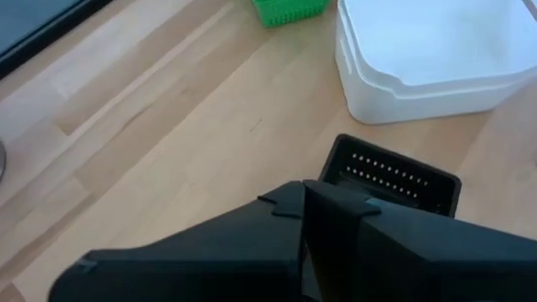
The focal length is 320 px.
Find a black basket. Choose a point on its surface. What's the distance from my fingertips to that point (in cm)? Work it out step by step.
Where the fingertips would meet: at (298, 199), depth ≈ 11.0 cm
Black basket: at (391, 173), depth ≈ 31.4 cm
Ahead = object depth - fingertip depth = 31.4 - 11.0 = 20.4 cm
Right of the fingertips ≈ 11.0 cm
Down from the fingertips ≈ 1.1 cm
Total distance = √(ahead² + right² + down²) = √(20.4² + 11.0² + 1.1²) = 23.2 cm
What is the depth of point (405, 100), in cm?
34.1
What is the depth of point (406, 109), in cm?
36.3
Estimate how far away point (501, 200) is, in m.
0.36
